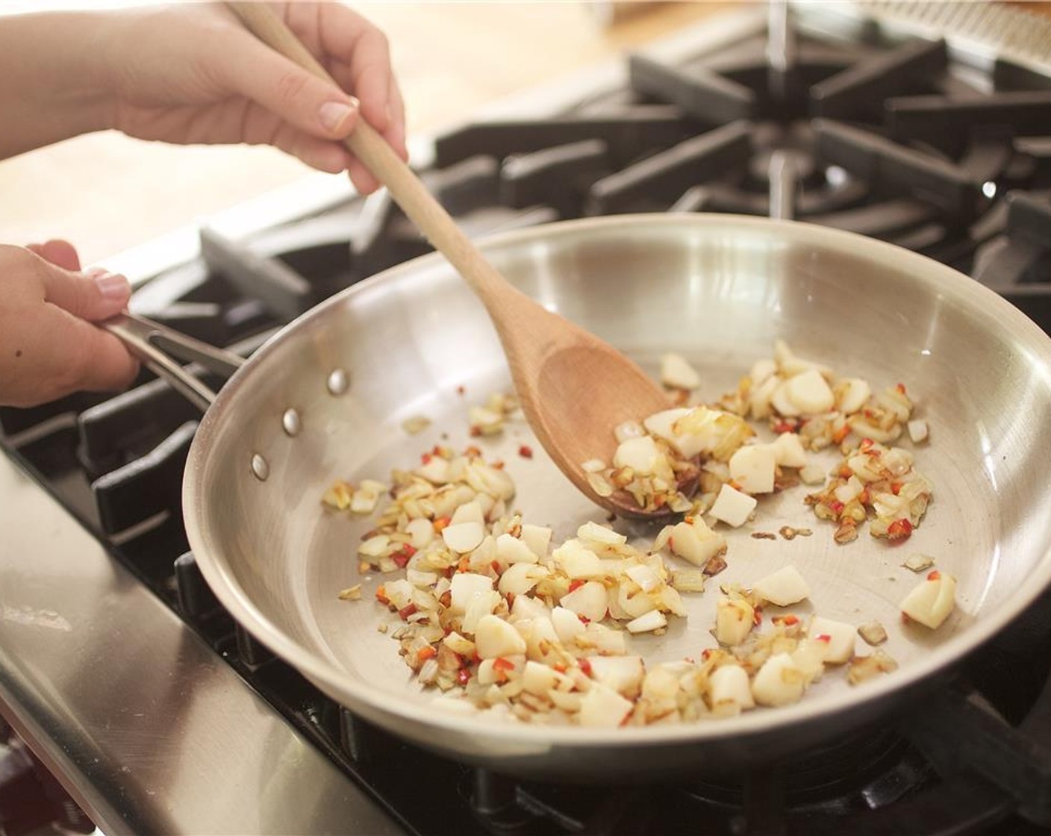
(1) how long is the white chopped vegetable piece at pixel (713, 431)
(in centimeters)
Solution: about 2.8 cm
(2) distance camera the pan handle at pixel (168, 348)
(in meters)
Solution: about 0.651 m
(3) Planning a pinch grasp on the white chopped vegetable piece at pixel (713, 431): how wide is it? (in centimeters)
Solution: about 1.7 cm
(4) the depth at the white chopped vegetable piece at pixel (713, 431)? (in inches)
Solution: about 25.7 in
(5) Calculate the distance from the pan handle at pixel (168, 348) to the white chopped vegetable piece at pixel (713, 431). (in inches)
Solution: about 7.9 in
